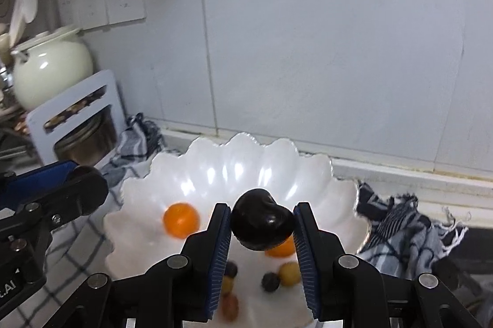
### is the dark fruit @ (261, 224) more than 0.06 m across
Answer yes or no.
No.

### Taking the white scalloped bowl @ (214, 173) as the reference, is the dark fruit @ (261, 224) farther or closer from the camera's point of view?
Closer.

